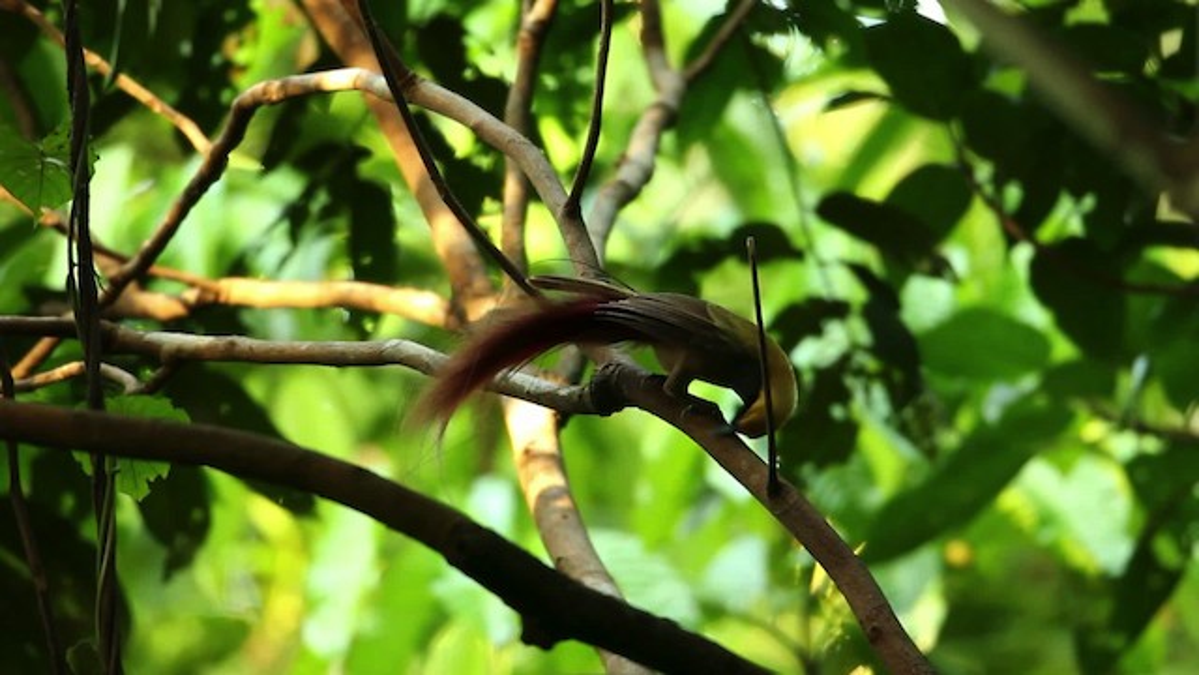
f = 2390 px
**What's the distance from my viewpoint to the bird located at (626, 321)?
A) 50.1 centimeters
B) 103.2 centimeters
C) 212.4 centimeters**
C

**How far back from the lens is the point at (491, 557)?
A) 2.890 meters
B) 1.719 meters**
B

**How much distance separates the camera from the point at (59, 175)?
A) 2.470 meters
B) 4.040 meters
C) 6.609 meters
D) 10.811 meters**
A

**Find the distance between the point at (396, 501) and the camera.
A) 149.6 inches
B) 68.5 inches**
B

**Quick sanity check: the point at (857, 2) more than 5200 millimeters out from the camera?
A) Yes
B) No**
B

